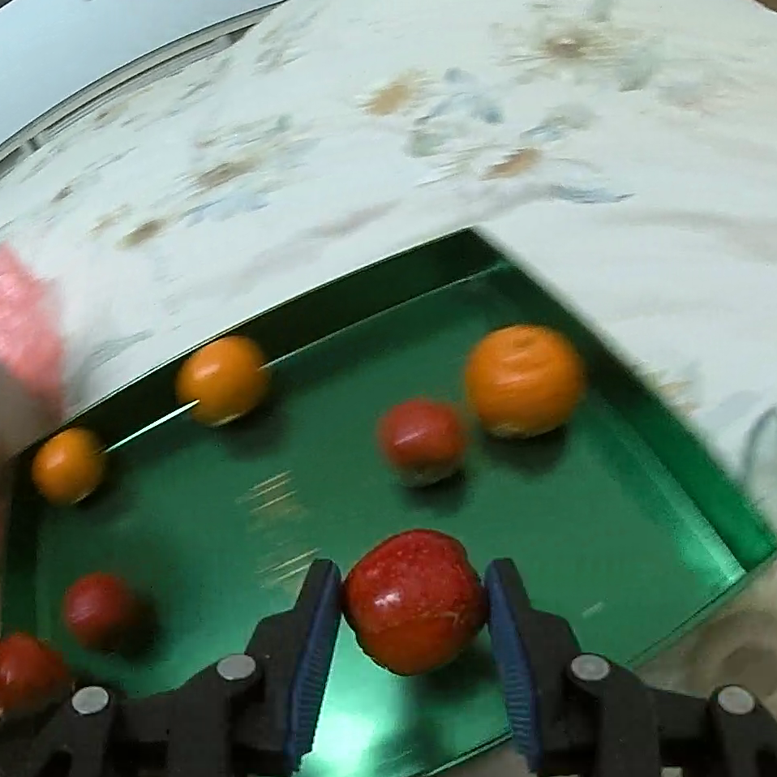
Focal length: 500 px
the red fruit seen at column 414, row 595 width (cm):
3
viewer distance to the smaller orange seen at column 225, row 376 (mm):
217
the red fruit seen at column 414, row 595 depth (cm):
11
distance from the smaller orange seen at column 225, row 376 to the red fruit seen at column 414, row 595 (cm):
15
